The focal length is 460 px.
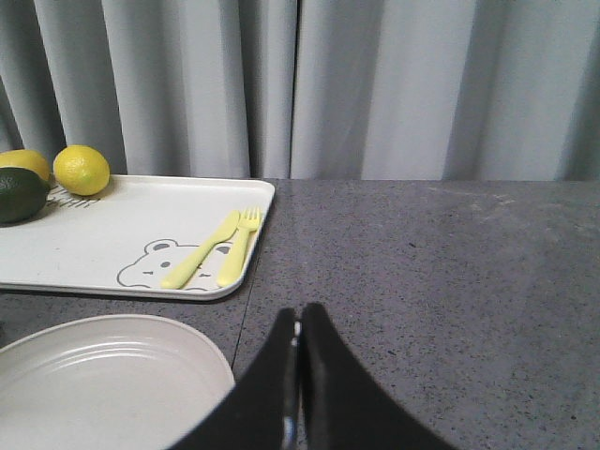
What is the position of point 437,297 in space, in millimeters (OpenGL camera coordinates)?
(130, -78, -431)

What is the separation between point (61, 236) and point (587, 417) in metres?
0.525

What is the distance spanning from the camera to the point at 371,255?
1.633 feet

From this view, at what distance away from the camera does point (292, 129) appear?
672mm

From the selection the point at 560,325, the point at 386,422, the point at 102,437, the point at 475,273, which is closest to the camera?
the point at 386,422

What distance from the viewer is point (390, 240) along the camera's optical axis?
0.527m

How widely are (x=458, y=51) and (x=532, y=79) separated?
0.383ft

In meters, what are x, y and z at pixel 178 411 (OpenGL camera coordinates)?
(-0.081, -0.134, -0.316)

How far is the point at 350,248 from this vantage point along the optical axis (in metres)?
0.510

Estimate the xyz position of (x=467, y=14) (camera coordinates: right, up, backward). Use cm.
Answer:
(21.2, 24.9, -58.1)

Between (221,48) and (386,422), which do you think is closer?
(386,422)

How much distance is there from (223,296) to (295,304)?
2.69 inches

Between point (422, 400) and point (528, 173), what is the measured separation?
484mm

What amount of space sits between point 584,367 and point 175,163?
1.950 ft

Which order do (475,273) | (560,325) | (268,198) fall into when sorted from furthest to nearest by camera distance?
(268,198), (475,273), (560,325)

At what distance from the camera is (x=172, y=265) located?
47.2cm

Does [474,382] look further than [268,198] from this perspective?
No

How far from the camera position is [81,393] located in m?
0.332

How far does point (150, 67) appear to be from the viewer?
0.655m

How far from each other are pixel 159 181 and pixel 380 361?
432mm

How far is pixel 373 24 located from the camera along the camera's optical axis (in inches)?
24.38

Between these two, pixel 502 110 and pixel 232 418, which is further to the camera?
pixel 502 110

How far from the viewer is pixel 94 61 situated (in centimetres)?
66.9
